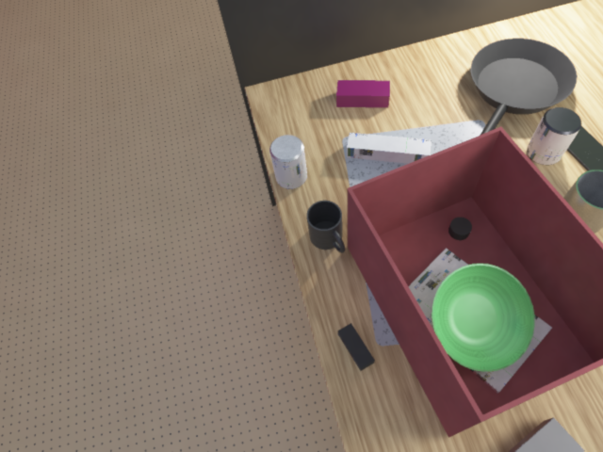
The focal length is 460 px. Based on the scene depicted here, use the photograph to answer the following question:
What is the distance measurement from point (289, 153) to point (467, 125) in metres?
0.450

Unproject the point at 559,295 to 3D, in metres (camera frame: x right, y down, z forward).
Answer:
(0.466, 0.125, 0.845)

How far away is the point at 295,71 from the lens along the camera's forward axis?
4.060 feet

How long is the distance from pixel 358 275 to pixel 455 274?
0.196m

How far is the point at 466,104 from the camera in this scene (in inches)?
44.95

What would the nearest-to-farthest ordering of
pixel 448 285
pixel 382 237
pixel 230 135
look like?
pixel 448 285 < pixel 382 237 < pixel 230 135

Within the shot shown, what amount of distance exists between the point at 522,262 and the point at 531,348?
0.566ft

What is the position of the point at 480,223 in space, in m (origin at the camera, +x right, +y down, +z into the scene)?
(0.376, -0.005, 0.976)

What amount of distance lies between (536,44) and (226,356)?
1.254 meters

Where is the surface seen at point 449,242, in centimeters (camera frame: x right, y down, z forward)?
(30.6, 3.4, 96.1)

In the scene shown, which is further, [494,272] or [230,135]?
[230,135]

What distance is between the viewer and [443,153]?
0.807 metres

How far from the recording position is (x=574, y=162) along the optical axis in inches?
40.71

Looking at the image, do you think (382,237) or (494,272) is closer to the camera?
(494,272)

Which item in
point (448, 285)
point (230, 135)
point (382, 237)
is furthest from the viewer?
point (230, 135)

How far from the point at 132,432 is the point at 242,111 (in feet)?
4.326

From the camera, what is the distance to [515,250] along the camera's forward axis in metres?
0.923

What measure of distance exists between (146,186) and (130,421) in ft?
2.919

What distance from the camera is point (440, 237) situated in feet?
3.175

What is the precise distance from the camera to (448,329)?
83.8 centimetres

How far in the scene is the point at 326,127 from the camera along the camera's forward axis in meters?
1.146

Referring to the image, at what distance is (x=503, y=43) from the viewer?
1.182m
